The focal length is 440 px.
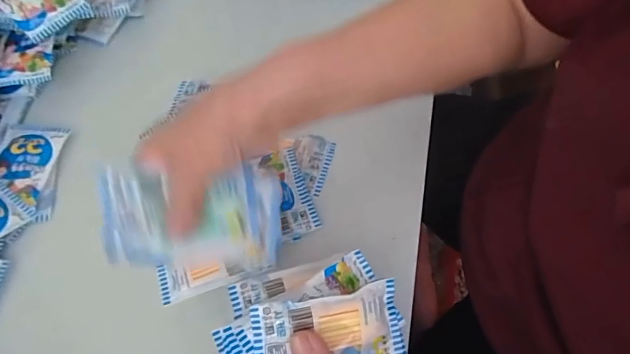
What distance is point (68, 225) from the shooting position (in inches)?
19.22

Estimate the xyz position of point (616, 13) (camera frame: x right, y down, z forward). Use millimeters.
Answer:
(173, -94, 232)

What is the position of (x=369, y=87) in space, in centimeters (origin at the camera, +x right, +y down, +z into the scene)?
(4.5, -7.1, 34.9)

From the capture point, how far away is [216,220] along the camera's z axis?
0.34m

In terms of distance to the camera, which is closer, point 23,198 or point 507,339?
point 507,339

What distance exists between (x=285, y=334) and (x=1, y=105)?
17.04 inches

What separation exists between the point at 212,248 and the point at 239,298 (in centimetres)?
4.3

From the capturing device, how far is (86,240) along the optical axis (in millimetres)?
491

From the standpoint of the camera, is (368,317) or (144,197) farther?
(144,197)

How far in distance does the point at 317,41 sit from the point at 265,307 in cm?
19.2

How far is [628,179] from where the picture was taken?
20.7 cm

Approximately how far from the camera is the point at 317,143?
45.0 centimetres

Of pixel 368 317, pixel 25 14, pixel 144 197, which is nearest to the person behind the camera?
pixel 368 317

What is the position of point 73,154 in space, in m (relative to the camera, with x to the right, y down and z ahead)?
(-0.248, -0.023, 0.507)

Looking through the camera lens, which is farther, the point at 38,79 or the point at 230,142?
the point at 38,79

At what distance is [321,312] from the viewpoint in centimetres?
30.0

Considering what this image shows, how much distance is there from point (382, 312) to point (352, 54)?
194 millimetres

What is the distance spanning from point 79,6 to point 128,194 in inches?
11.27

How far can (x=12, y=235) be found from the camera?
46.4cm

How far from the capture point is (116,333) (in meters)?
0.46

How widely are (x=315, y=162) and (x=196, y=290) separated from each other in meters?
0.16

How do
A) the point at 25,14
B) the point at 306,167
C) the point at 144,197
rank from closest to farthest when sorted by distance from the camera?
the point at 144,197, the point at 306,167, the point at 25,14

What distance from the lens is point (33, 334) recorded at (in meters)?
0.43
